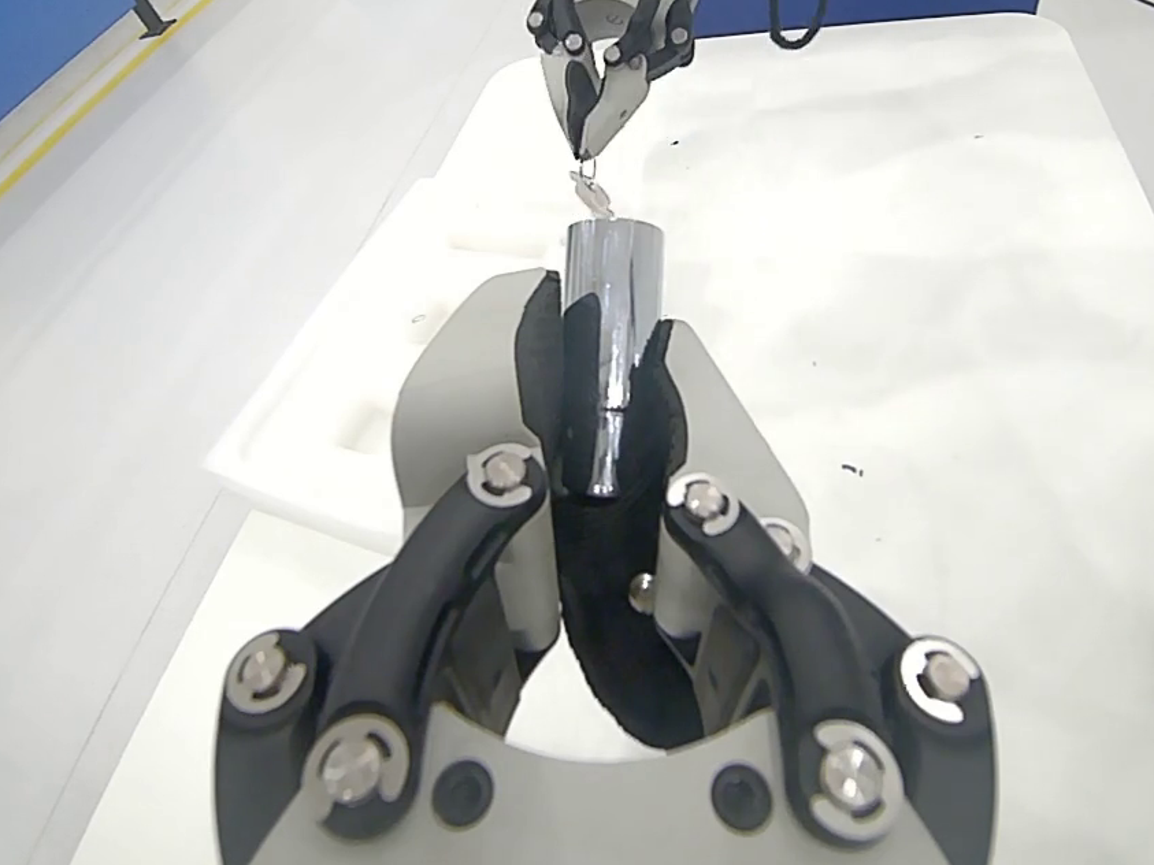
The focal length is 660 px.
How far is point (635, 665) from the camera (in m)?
0.108
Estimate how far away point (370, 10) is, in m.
2.584
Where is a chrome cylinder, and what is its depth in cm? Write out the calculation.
Location: (611, 290)
Edge pixels: (605, 498), (615, 219)
Apparent size = √((615 − 605)² + (498 − 219)²) = 279 px
Physical size ≈ 5.3 cm
Depth = focal length × physical size ÷ apparent size = 660 × 5.3 ÷ 279 = 12.5 cm
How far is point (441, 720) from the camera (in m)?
0.065
